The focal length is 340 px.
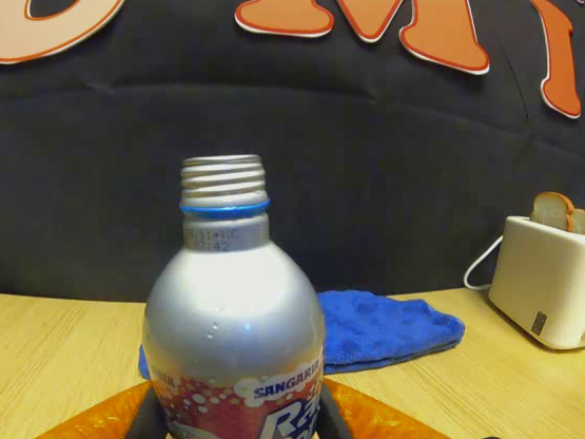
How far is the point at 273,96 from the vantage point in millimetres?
351

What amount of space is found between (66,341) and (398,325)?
353mm

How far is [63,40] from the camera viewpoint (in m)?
0.274

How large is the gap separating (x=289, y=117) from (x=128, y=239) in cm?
24.5

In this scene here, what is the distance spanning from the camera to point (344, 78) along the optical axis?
358mm

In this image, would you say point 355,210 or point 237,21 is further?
point 355,210

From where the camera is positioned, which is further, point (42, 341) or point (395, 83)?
point (395, 83)

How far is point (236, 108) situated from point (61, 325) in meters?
0.344

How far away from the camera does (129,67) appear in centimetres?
30.6

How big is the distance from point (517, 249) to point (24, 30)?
745 millimetres

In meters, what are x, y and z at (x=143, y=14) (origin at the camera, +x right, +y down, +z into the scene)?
(-0.155, -0.274, 0.294)

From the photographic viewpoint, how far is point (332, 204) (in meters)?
0.404

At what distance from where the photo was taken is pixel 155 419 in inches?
3.68

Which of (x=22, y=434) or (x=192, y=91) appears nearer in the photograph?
(x=22, y=434)

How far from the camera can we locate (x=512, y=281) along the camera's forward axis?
41.5cm

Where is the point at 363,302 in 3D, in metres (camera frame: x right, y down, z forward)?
(0.088, 0.112, 0.393)

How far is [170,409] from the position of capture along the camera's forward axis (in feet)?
0.292
